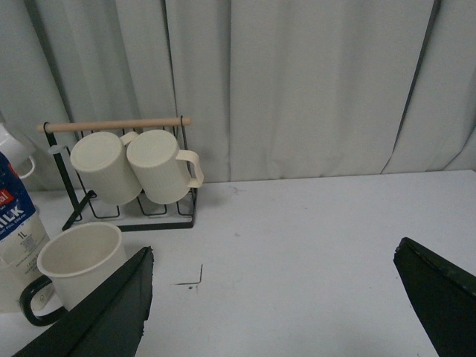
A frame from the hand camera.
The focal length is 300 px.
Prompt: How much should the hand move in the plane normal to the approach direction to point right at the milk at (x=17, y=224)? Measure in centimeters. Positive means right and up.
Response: (-26.1, -14.0)

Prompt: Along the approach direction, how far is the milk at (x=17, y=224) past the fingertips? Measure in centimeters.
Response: 18.9

